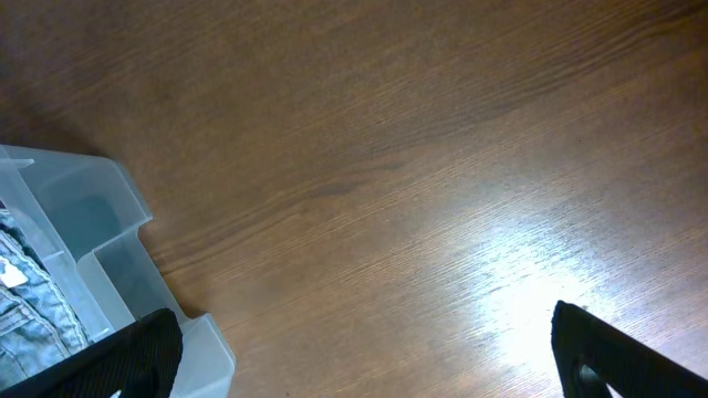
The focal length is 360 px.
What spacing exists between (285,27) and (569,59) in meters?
0.26

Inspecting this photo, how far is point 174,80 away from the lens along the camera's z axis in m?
0.31

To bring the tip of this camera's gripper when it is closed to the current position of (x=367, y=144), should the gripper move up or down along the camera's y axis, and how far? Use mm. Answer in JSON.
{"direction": "up", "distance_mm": 83}

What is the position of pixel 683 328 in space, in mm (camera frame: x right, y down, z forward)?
(339, 134, 364)

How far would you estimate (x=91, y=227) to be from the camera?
0.839ft

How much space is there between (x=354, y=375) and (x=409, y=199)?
18.4 centimetres

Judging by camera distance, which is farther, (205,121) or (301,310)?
(301,310)

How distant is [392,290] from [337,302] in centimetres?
5.3

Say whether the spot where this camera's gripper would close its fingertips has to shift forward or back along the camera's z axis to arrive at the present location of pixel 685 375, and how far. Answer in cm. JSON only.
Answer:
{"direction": "back", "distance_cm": 3.5}

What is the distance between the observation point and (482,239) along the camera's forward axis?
1.124 feet

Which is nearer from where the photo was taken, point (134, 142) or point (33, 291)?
point (33, 291)

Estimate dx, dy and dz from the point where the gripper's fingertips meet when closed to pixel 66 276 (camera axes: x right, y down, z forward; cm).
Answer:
(-15.7, 0.9, 10.2)

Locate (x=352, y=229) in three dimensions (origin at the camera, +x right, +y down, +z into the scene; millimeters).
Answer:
(1, 30, 336)

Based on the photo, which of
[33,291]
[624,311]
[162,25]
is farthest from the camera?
[624,311]

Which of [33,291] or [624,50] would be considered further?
[624,50]

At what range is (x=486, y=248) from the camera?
34.4cm

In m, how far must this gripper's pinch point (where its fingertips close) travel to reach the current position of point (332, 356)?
0.29

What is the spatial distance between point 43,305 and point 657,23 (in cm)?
54.0

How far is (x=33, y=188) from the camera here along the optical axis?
0.20 metres

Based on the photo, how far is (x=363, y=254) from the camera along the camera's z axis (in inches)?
13.39

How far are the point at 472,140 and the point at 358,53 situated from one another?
0.13m

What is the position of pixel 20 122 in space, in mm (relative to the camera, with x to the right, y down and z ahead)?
(-289, -66, 312)

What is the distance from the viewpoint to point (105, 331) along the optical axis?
0.664 ft

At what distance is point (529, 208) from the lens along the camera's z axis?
34.0 centimetres

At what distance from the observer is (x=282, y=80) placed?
0.32 metres

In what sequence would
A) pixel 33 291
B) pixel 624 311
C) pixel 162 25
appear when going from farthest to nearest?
pixel 624 311 → pixel 162 25 → pixel 33 291

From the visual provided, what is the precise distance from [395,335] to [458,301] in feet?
0.23
